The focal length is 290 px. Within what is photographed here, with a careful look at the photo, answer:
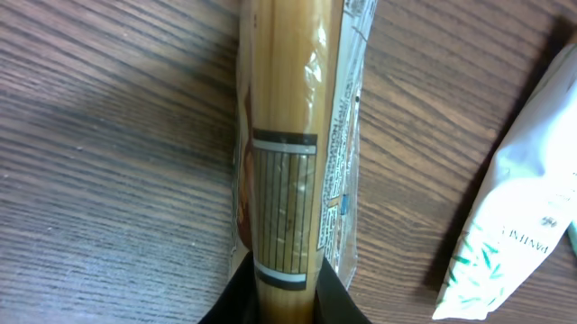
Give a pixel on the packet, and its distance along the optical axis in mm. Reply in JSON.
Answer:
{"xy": [288, 135], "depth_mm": 58}

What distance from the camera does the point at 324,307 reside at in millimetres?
61

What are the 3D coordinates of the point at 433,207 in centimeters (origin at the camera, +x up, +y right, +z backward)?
(-3.0, 9.4, -18.6)

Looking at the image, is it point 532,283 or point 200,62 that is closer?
point 200,62

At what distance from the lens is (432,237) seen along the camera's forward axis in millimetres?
190

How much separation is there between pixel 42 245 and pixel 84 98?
2.61 inches

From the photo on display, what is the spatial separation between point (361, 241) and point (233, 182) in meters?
0.086

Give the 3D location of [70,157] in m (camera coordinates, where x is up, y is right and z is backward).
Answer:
(0.001, -0.091, -0.123)

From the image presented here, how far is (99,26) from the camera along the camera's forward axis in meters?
0.118

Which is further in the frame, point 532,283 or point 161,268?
point 532,283

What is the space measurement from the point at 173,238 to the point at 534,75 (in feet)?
0.802

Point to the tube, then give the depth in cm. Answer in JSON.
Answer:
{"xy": [514, 224], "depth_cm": 16.9}

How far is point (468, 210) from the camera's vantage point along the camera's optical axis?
195 millimetres

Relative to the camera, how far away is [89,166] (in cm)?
12.6

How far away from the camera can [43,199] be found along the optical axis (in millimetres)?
123

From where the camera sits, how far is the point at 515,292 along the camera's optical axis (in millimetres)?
224

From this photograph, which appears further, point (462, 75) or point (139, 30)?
point (462, 75)

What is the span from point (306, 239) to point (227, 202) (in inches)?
3.50

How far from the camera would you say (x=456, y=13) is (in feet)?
0.548
